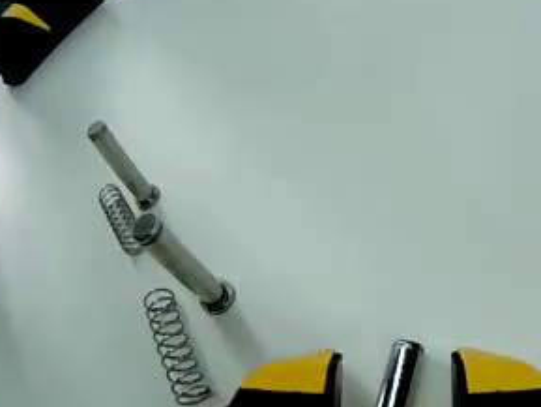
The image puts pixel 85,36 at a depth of 0.51 m.
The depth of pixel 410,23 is 0.26 m.
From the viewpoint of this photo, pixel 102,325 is 0.19 m away.
